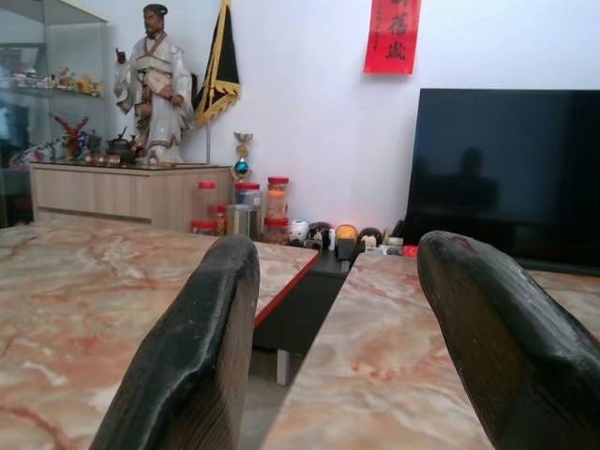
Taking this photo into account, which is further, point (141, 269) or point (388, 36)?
point (388, 36)

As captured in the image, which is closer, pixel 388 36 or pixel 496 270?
pixel 496 270

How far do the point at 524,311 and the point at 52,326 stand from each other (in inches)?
22.50

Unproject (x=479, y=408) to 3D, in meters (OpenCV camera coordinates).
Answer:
(0.037, 0.038, 0.076)

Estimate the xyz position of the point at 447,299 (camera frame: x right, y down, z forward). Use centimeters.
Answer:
(3.5, 1.9, 8.8)

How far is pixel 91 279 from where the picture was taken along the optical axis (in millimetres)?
662

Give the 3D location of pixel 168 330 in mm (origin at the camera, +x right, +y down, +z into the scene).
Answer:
(-22, 19, 63)

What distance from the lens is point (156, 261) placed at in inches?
31.30

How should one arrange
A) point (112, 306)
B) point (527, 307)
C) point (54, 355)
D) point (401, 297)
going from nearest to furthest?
point (527, 307), point (54, 355), point (112, 306), point (401, 297)

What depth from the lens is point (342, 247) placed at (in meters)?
1.439

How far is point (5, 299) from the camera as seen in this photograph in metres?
0.563

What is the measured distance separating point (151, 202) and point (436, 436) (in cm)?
111.2

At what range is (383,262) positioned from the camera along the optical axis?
88.1 cm

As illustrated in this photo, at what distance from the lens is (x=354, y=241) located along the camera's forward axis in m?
1.498

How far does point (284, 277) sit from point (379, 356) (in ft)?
1.039

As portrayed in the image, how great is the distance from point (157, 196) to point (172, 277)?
0.631 metres

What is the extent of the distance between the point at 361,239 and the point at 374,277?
73.4cm

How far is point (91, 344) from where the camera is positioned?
452mm

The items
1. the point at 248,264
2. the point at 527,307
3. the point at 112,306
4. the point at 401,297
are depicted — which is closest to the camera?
the point at 527,307

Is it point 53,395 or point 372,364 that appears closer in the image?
point 53,395

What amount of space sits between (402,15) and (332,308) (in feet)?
4.143

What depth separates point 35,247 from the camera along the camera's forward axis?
2.773 ft

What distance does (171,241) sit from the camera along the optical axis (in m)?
0.963
